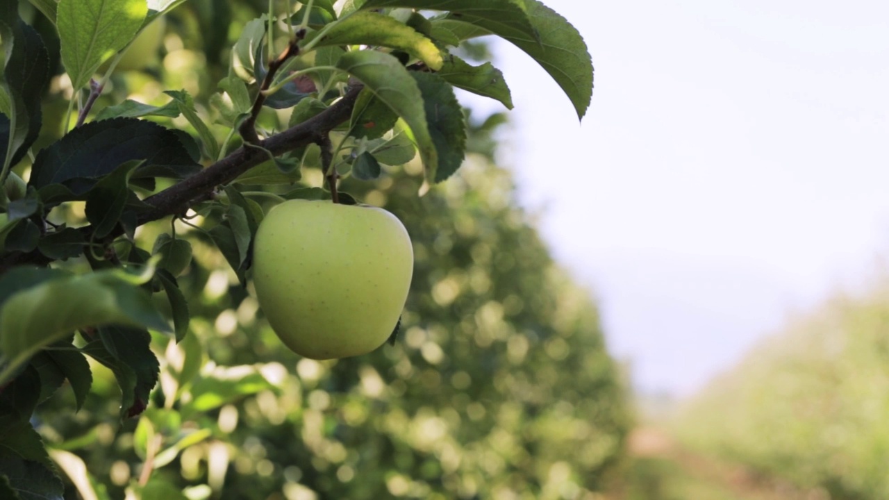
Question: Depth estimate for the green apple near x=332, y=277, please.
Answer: 59.3 centimetres

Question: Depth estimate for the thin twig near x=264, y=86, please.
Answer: 53.5 centimetres

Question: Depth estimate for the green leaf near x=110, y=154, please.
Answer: 56.6 centimetres

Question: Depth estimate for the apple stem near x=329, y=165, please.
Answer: 59.5 centimetres

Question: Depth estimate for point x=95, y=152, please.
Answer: 56.4 centimetres

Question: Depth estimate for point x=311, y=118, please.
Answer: 57.6 centimetres

